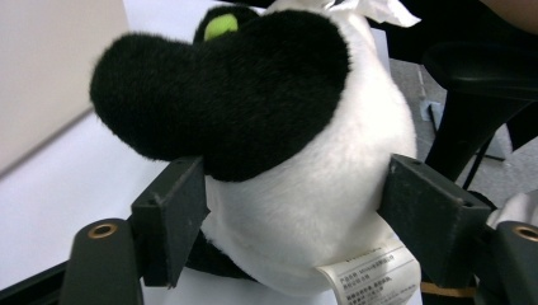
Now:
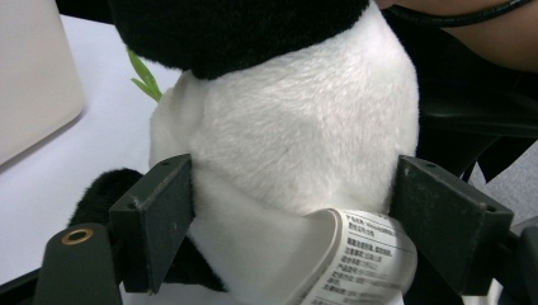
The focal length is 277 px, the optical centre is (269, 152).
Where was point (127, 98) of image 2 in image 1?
hidden
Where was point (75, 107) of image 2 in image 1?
hidden
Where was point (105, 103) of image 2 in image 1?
hidden
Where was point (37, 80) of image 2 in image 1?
[103, 43]
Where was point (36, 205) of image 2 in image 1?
[109, 148]
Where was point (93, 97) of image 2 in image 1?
hidden
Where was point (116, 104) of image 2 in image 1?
hidden
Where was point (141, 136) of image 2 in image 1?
hidden
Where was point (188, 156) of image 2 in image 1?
on the gripper
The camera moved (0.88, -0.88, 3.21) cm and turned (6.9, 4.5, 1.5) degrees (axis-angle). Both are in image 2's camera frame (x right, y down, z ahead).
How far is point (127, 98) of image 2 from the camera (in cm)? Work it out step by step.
Match in image 1: hidden, so can't triangulate
Depth by eye ≈ 30.3 cm
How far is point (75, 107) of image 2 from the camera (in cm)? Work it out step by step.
Match in image 1: hidden, so can't triangulate
Depth by eye ≈ 25.5 cm
